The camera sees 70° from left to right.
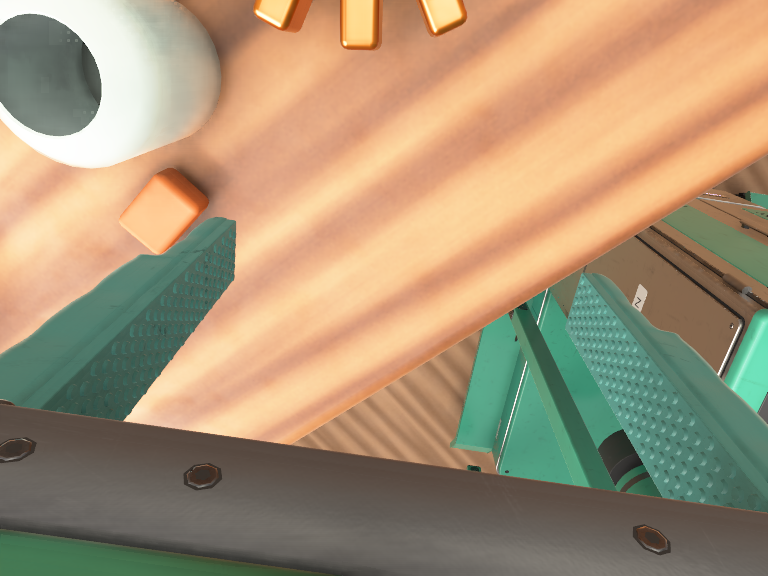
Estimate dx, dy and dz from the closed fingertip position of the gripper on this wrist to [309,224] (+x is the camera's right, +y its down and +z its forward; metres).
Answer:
(-0.049, -0.030, 0.091)

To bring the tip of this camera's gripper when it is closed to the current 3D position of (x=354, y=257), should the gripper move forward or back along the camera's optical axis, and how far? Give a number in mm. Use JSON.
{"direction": "forward", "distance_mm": 98}

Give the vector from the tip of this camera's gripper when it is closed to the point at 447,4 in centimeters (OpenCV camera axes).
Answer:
(1.4, -9.2, -2.0)

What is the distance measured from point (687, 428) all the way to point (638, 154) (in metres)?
0.19

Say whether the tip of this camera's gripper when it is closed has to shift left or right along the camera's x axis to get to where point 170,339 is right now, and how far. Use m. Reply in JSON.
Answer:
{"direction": "left", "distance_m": 0.067}

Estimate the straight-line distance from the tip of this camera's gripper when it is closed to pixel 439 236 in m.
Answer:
0.10

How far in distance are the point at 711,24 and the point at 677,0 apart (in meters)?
0.02

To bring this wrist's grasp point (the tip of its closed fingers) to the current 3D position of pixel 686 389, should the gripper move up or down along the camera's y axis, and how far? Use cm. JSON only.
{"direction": "down", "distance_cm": 2.9}

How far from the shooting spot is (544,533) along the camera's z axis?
7.0cm

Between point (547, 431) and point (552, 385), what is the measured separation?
44.0cm

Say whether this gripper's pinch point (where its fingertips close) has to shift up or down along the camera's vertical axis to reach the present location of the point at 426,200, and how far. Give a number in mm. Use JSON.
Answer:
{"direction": "up", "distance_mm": 42}

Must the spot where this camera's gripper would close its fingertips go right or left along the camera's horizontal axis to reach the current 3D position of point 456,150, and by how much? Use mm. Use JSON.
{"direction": "right", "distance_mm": 29}

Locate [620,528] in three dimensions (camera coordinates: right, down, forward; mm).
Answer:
(31, 32, 72)

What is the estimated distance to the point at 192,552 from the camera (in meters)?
0.06

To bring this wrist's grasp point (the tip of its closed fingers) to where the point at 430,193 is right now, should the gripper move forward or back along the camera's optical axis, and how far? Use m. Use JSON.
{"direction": "forward", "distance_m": 0.082}

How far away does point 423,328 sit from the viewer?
1.055 ft

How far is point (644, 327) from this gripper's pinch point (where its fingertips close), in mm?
84

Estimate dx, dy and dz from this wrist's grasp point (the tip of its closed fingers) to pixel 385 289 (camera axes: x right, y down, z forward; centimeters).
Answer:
(-0.7, 0.6, 10.5)

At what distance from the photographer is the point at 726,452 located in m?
0.11

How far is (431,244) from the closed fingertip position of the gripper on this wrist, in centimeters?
9.6
